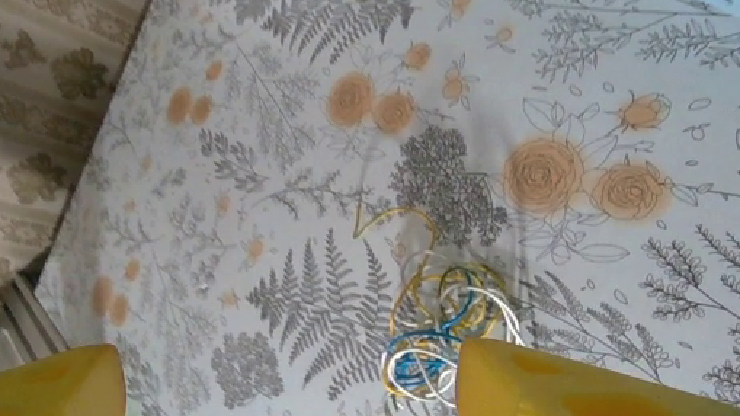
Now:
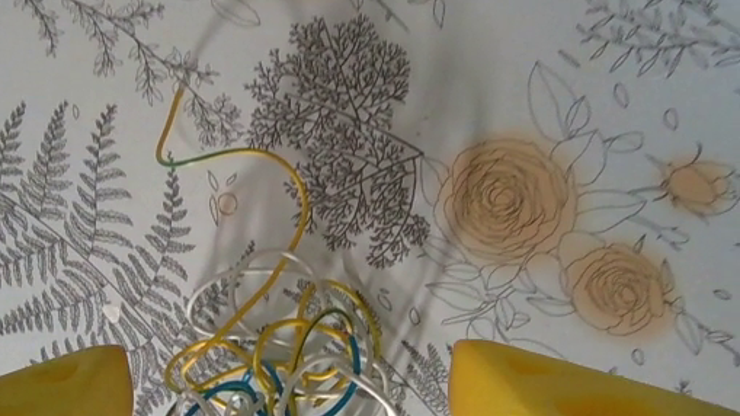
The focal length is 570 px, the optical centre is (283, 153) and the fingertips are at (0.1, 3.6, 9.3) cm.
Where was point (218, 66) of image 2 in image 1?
[373, 184]
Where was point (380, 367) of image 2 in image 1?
[508, 298]
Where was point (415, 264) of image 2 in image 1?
[507, 234]
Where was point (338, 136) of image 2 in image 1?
[441, 187]
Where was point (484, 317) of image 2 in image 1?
[559, 245]
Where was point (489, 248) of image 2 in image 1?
[543, 205]
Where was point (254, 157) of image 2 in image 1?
[404, 219]
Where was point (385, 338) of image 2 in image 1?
[509, 284]
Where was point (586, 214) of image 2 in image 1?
[588, 159]
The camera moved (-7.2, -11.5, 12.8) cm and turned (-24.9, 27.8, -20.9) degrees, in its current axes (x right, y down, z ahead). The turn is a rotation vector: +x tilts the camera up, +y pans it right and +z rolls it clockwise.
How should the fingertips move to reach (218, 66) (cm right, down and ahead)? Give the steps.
Match in image 1: (373, 184)
Lens distortion: small
Without the rotation = (373, 184) rotated by (24.9, -27.8, 20.9) degrees = (118, -100)
Shift in y = -100 - 66 = -166 px
Pixels from centre = -100 - 153 = -253 px
Depth = (focal length × move down - pixels from centre × move ahead) / shift = (570 × (-11.5) - (-253) × 12.8) / (-166) = (-6555 - (-3238.4)) / (-166) = -3316.6 / (-166) = 20.0 cm
Right of the camera = (x - centre x) × depth / focal length = (218 - 283) × 20.0 / 570 = -2.3 cm
Down from the camera = (y - centre y) × depth / focal length = (66 - 153) × 20.0 / 570 = -3.1 cm
From the fingertips = (right, down, depth) - fingertips = (-2.3, -3.1, 20.0) - (0.1, 3.6, 9.3) = (-2.4, -6.7, 10.7) cm
Would the fingertips close on that exact spot? no
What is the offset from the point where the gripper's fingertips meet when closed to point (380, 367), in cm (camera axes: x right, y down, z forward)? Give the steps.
Match in image 1: (508, 298)
Lens distortion: small
Without the rotation = (508, 298) rotated by (24.9, -27.8, 20.9) degrees = (204, 62)
Shift in y = 62 - 367 = -305 px
Pixels from centre = 62 - 153 = -91 px
Depth = (focal length × move down - pixels from centre × move ahead) / shift = (570 × (-11.5) - (-91) × 12.8) / (-305) = (-6555 - (-1164.8)) / (-305) = -5390.2 / (-305) = 17.7 cm
Right of the camera = (x - centre x) × depth / focal length = (380 - 283) × 17.7 / 570 = 3.0 cm
Down from the camera = (y - centre y) × depth / focal length = (367 - 153) × 17.7 / 570 = 6.6 cm
From the fingertips = (right, down, depth) - fingertips = (3.0, 6.6, 17.7) - (0.1, 3.6, 9.3) = (2.9, 3.0, 8.4) cm
Would the fingertips close on that exact spot? no
